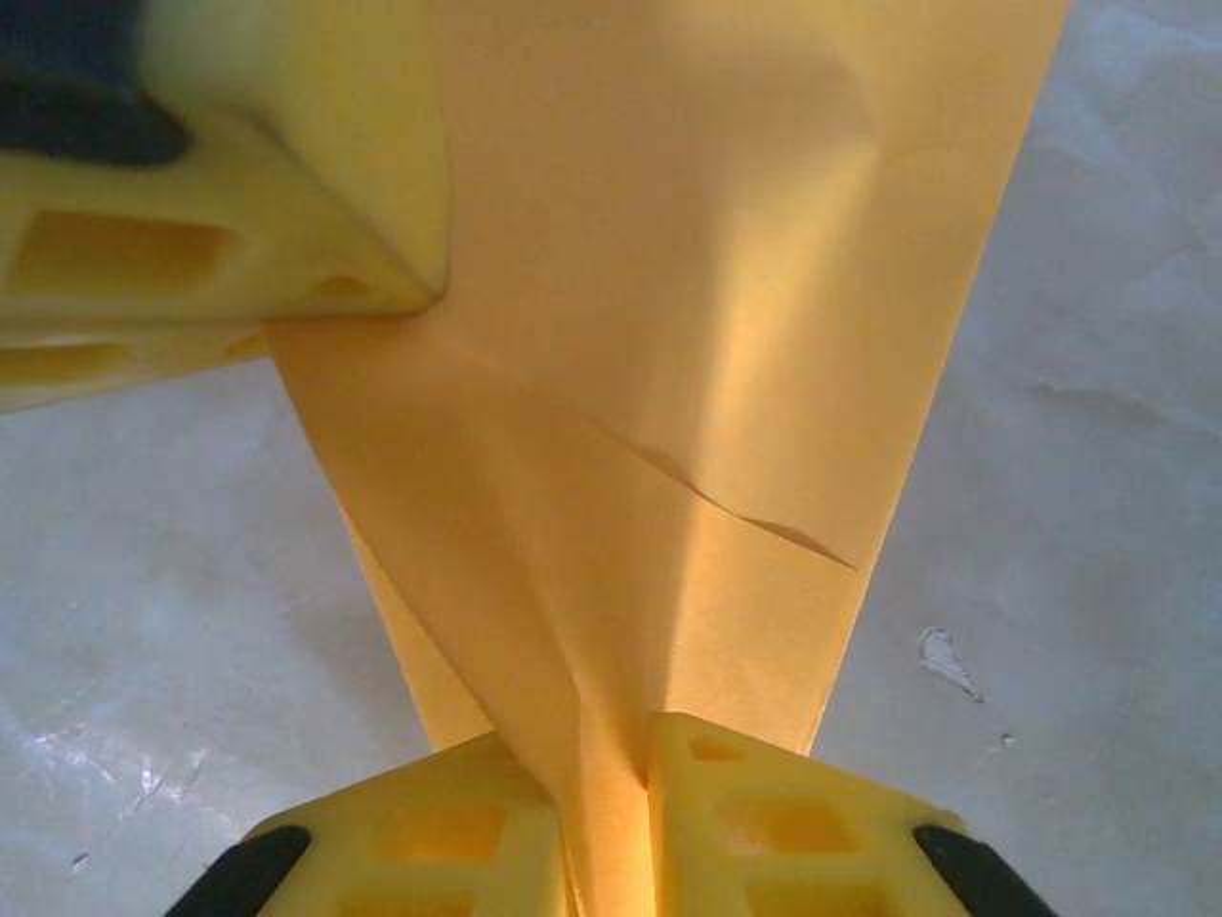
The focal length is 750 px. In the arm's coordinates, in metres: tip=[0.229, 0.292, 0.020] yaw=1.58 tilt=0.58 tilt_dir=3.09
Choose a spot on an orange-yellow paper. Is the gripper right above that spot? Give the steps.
Orange-yellow paper: at (617, 472)
Spot straight below the gripper: (611, 726)
Offset right in the image ≈ 0.001 m
Offset up in the image ≈ 0.036 m
Image right, in the arm's axes = (cos(yaw), sin(yaw)) = (cos(1.58), sin(1.58)) = (-0.009, 1.000)
Image up, in the arm's axes = (-sin(yaw), cos(yaw)) = (-1.000, -0.009)
Move = offset right · image right + offset up · image up = 0.001 · (-0.009, 1.000) + 0.036 · (-1.000, -0.009) = (-0.036, 0.001) m
Target = tip + move = (0.229, 0.292) + (-0.036, 0.001) = (0.193, 0.293) m
Distance to move = √((-0.036)² + 0.001²) = 0.036 m
Lined up (within 0.02 m)? 0.036 ≥ 0.02, so no
